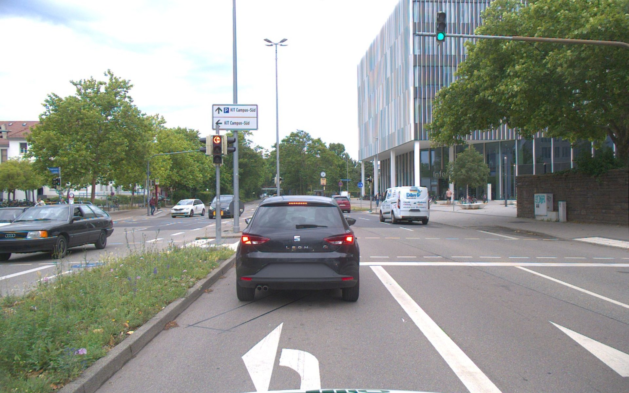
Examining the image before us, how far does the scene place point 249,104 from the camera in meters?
20.3

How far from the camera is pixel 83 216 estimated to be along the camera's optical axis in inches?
603

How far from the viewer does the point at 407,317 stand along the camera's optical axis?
653 centimetres

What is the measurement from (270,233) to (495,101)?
17359 mm

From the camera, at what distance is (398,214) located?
28320 millimetres

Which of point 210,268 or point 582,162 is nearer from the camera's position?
point 210,268

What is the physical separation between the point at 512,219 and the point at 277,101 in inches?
968

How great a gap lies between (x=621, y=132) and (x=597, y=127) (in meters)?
1.92

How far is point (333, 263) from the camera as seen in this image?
679cm

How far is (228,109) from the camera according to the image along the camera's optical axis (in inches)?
793

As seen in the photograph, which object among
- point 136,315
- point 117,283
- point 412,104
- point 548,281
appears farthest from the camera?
point 412,104

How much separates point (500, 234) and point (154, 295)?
53.5 feet

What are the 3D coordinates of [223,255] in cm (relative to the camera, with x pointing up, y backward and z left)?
(-126, -1129, 205)

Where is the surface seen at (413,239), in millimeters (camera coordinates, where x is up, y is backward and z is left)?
(-1499, -17807, -3167)

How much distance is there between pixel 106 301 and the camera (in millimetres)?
6273

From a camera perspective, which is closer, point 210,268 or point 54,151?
point 210,268

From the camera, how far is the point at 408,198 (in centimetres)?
2797

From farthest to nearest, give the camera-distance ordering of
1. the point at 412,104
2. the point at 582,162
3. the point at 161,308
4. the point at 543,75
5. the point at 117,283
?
the point at 412,104
the point at 582,162
the point at 543,75
the point at 117,283
the point at 161,308

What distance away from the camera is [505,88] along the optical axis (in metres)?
20.8

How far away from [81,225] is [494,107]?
63.1 ft

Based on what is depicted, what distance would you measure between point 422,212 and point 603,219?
27.7ft

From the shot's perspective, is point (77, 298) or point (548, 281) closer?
point (77, 298)

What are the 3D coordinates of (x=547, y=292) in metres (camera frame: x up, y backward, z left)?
(-1.48, -8.22, -3.55)
